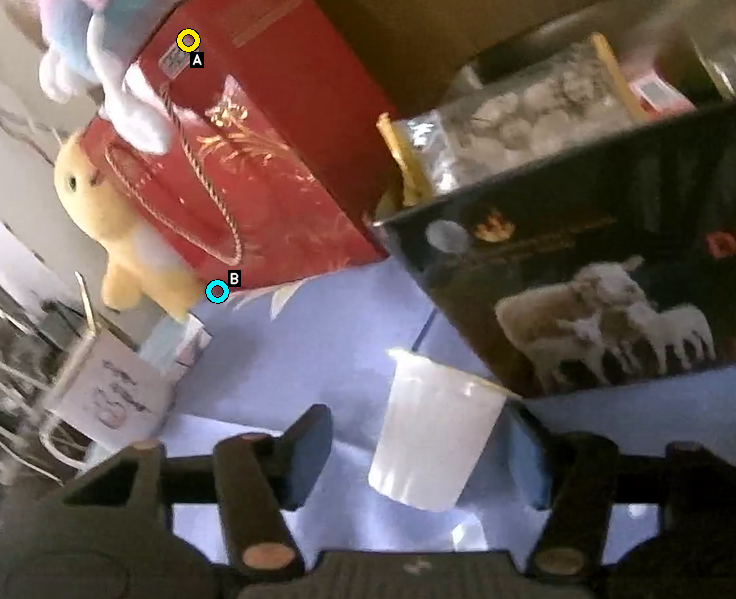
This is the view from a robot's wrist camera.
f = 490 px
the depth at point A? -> 9.5 in
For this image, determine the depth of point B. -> 17.4 in
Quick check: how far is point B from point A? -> 9.7 in
